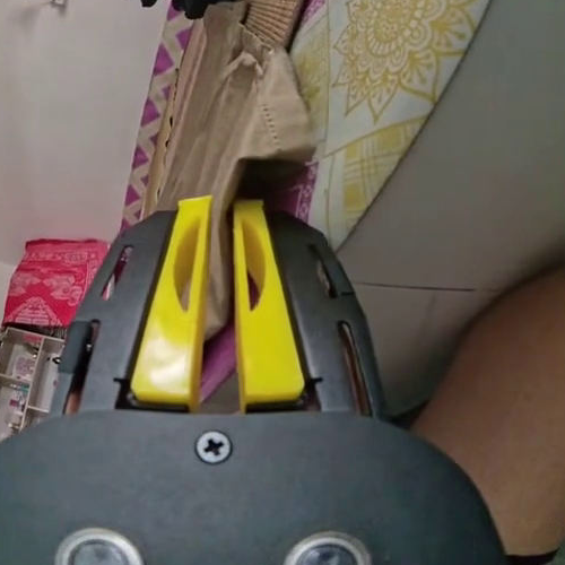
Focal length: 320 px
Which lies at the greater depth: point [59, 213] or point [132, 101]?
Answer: I'd go with point [59, 213].
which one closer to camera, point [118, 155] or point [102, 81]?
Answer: Point [102, 81] is closer to the camera.
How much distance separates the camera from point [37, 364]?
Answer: The depth is 3.1 m.
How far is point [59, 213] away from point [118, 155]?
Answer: roughly 1.2 m
